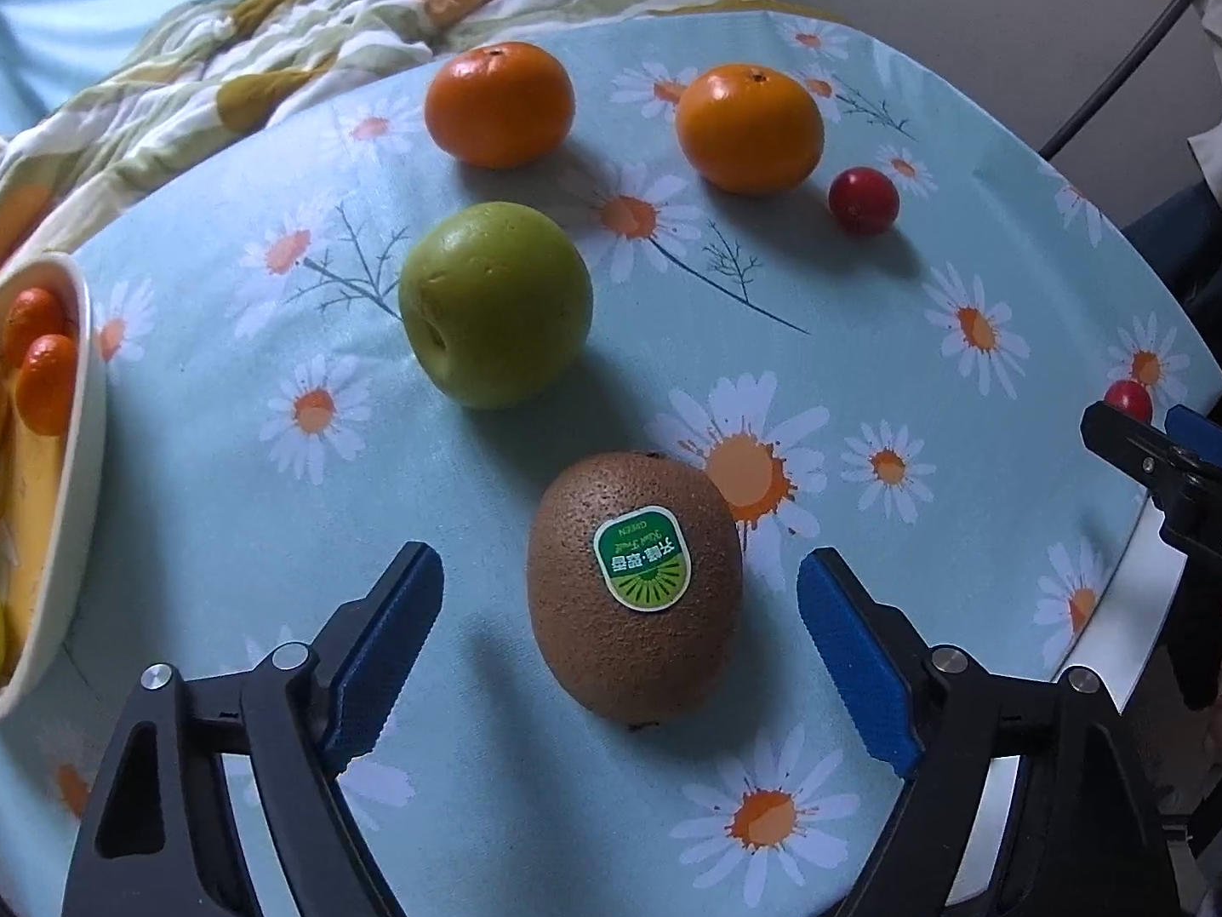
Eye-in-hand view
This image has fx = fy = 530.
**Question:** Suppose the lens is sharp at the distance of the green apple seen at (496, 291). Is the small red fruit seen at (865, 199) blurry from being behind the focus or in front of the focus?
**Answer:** behind the focus

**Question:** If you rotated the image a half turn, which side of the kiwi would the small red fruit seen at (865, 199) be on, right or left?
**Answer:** left

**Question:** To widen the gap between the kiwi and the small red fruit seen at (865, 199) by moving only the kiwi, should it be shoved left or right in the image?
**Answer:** left

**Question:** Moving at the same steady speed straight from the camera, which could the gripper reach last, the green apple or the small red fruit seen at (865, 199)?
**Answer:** the small red fruit

